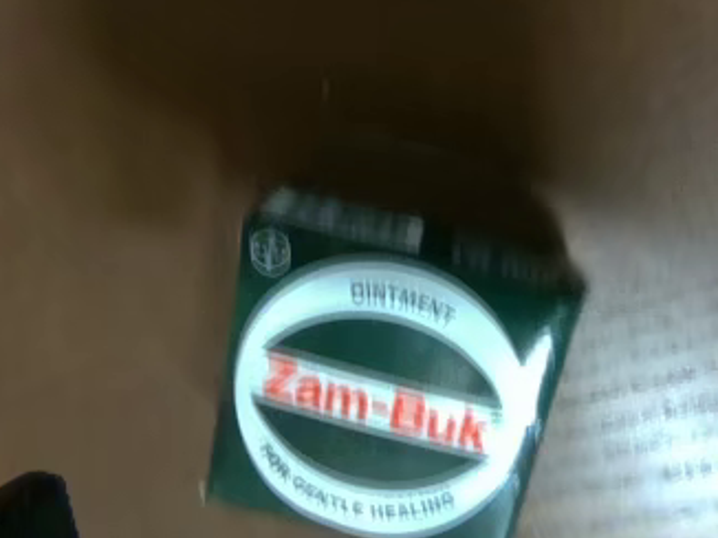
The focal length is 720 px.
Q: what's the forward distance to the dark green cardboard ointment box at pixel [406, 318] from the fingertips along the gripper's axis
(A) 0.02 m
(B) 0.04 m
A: (B) 0.04 m
